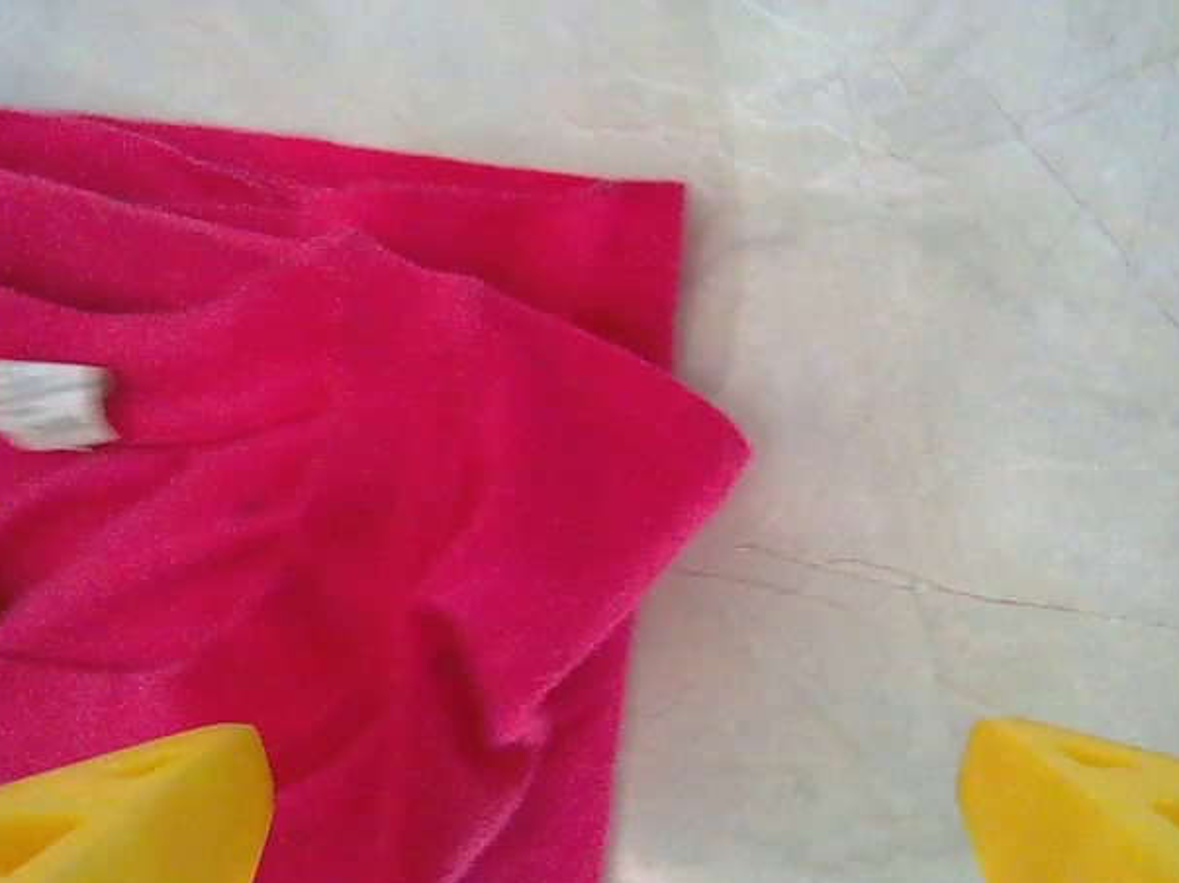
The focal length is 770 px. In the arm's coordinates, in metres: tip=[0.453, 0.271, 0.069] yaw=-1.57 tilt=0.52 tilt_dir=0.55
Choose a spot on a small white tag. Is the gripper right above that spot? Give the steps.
Small white tag: pixel (46, 406)
Where the gripper would land: (693, 651)
Offset right in the image ≈ -0.130 m
Offset up in the image ≈ 0.049 m
Image right, in the arm's axes = (cos(yaw), sin(yaw)) = (cos(-1.57), sin(-1.57)) = (0.001, -1.000)
Image up, in the arm's axes = (-sin(yaw), cos(yaw)) = (1.000, 0.001)
Move = offset right × image right + offset up × image up = -0.130 × (0.001, -1.000) + 0.049 × (1.000, 0.001) = (0.049, 0.130) m
Goal = tip + move = (0.453, 0.271) + (0.049, 0.130) = (0.502, 0.401) m
Length of the move = √(0.049² + 0.130²) = 0.139 m
Lined up (within 0.02 m)? 0.139 ≥ 0.02, so no
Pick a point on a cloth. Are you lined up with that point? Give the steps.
Cloth: pixel (427, 490)
Where the gripper would land: (693, 651)
Offset right in the image ≈ -0.049 m
Offset up in the image ≈ 0.031 m
Image right, in the arm's axes = (cos(yaw), sin(yaw)) = (cos(-1.57), sin(-1.57)) = (0.001, -1.000)
Image up, in the arm's axes = (-sin(yaw), cos(yaw)) = (1.000, 0.001)
Move = offset right × image right + offset up × image up = -0.049 × (0.001, -1.000) + 0.031 × (1.000, 0.001) = (0.031, 0.049) m
Goal = tip + move = (0.453, 0.271) + (0.031, 0.049) = (0.484, 0.320) m
Length of the move = √(0.031² + 0.049²) = 0.058 m
Lined up (within 0.02 m)? 0.058 ≥ 0.02, so no
